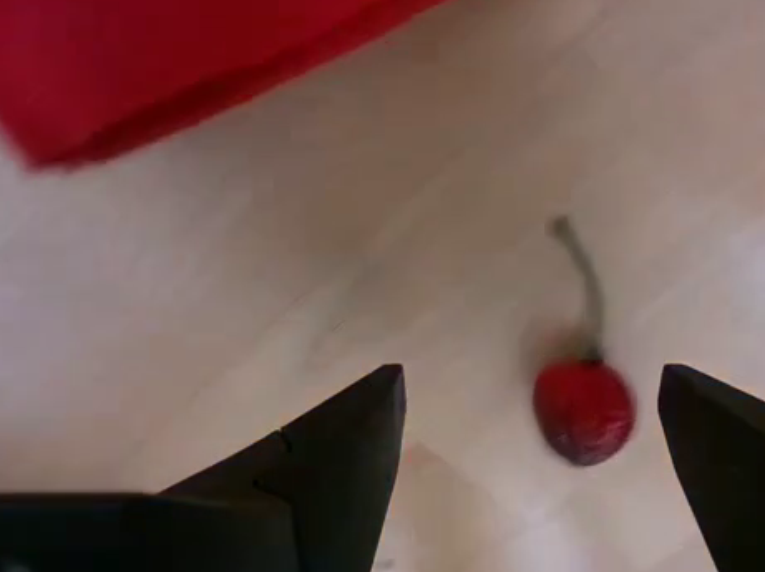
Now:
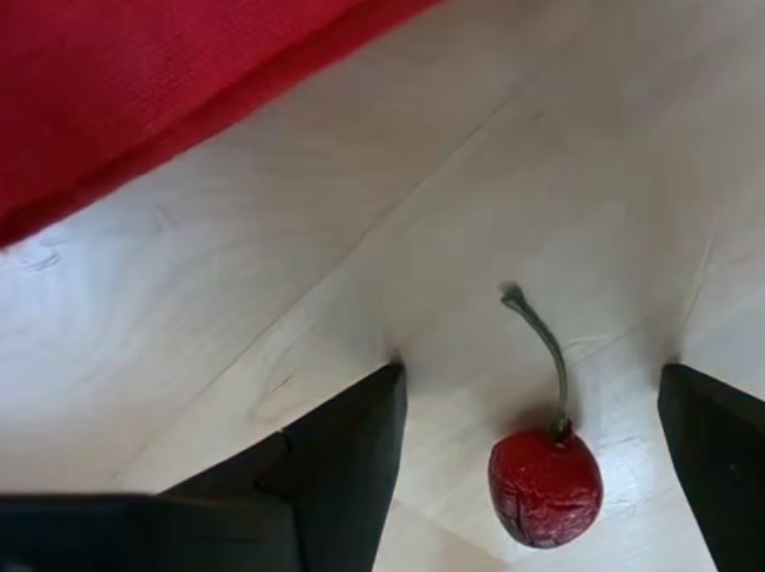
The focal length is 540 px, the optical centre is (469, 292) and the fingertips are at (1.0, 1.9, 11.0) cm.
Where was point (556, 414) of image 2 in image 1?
[592, 342]
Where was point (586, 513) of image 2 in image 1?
[625, 425]
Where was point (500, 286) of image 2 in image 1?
[547, 218]
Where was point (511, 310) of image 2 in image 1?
[555, 243]
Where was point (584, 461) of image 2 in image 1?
[619, 383]
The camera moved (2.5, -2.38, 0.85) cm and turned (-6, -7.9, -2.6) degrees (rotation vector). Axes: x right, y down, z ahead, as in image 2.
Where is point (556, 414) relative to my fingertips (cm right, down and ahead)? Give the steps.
Same point in image 1: (592, 342)
Lens distortion: small
Without the rotation = (592, 342) rotated by (6, 7.9, 2.6) degrees = (671, 294)
Shift in y = 294 − 414 = -120 px
Pixels from centre = 294 − 292 = 2 px
Depth = (focal length × move down − pixels from centre × move ahead) / shift = (540 × (-2.38) − 2 × 0.85) / (-120) = (-1285.2 − 1.7) / (-120) = -1286.9 / (-120) = 10.7 cm
Right of the camera = (x − centre x) × depth / focal length = (556 − 469) × 10.7 / 540 = 1.7 cm
Down from the camera = (y − centre y) × depth / focal length = (414 − 292) × 10.7 / 540 = 2.4 cm
From the fingertips = (right, down, depth) − fingertips = (1.7, 2.4, 10.7) − (1.0, 1.9, 11.0) = (0.7, 0.5, -0.3) cm
Between the fingers? yes
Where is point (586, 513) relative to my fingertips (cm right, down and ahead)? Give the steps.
Same point in image 1: (625, 425)
Lens distortion: small
Without the rotation = (625, 425) rotated by (6, 7.9, 2.6) degrees = (700, 380)
Shift in y = 380 − 513 = -133 px
Pixels from centre = 380 − 292 = 88 px
Depth = (focal length × move down − pixels from centre × move ahead) / shift = (540 × (-2.38) − 88 × 0.85) / (-133) = (-1285.2 − 74.8) / (-133) = -1360 / (-133) = 10.2 cm
Right of the camera = (x − centre x) × depth / focal length = (586 − 469) × 10.2 / 540 = 2.2 cm
Down from the camera = (y − centre y) × depth / focal length = (513 − 292) × 10.2 / 540 = 4.2 cm
From the fingertips = (right, down, depth) − fingertips = (2.2, 4.2, 10.2) − (1.0, 1.9, 11.0) = (1.2, 2.3, -0.8) cm
Between the fingers? no
